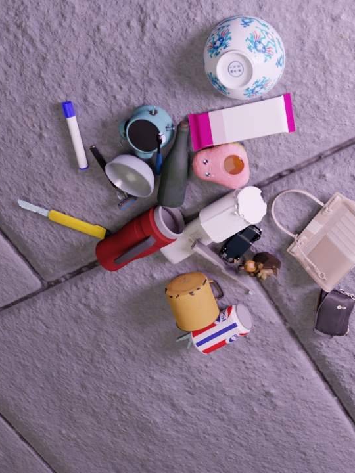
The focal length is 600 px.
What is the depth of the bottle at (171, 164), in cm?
116.9
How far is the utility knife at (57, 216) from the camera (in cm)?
134.8
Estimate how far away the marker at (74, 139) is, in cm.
122.2
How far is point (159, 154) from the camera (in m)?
1.135
